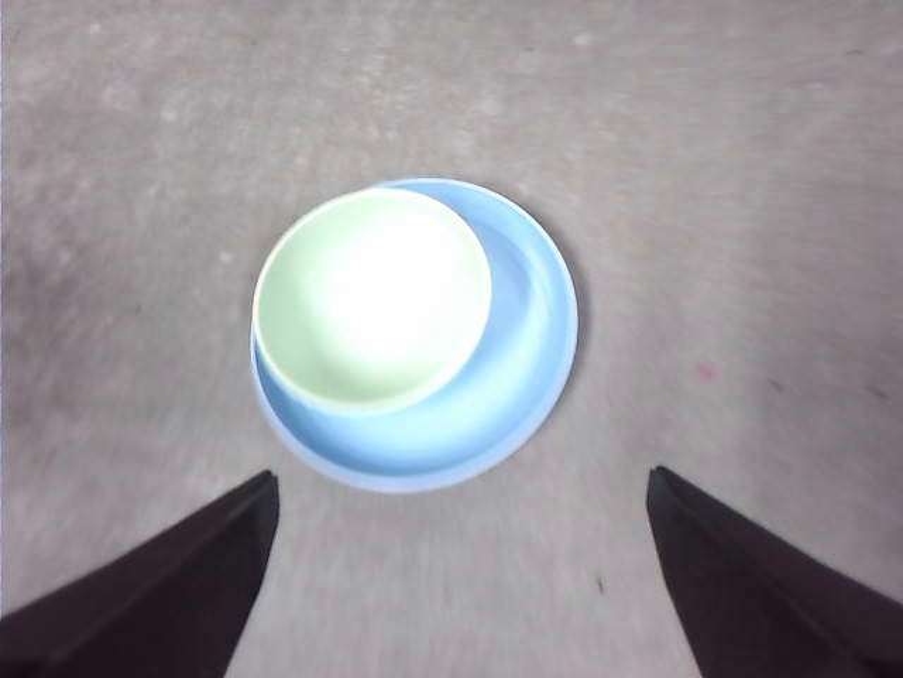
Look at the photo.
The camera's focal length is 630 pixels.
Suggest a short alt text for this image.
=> Pale green bowl on a blue plate, seen from above
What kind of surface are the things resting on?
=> A worn, greyish-brown flat surface
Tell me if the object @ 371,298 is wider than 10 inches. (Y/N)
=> N
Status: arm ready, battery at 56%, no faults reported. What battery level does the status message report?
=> The battery is at 56%.
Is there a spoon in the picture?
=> No, there isn't.
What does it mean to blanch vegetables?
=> Boil them briefly, then cool them in ice water
